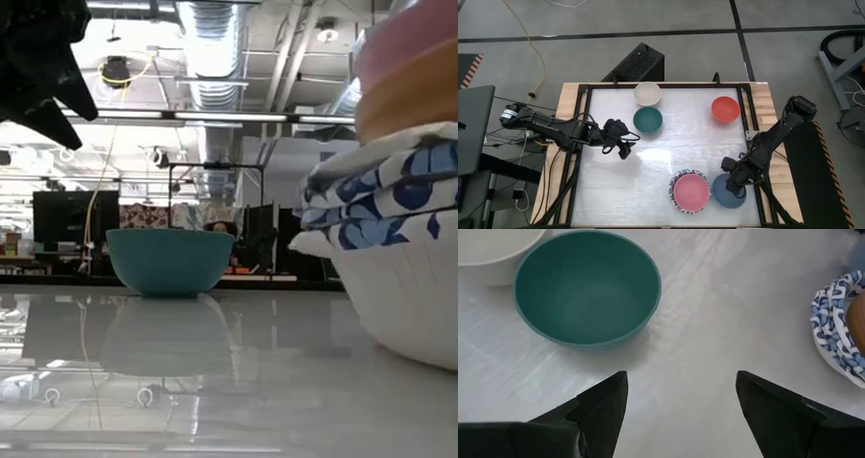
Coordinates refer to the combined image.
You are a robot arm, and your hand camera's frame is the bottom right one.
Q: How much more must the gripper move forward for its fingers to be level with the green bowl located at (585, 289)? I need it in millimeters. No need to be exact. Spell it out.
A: One hundred eighty-one millimetres
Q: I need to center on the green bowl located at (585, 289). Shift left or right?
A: Left
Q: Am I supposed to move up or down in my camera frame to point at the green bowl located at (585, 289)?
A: Up
